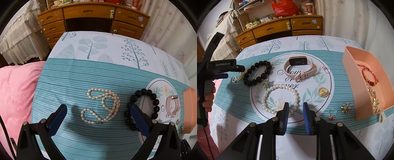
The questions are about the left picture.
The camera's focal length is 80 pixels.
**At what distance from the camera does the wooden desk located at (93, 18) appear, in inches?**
Approximately 21.1 in

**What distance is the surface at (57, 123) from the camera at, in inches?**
Approximately 3.0 in

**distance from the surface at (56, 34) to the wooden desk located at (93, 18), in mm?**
Approximately 479 mm

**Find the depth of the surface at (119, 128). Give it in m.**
Approximately 0.116 m

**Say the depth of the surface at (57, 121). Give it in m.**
Approximately 0.077 m

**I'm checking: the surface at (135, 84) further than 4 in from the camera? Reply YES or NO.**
YES

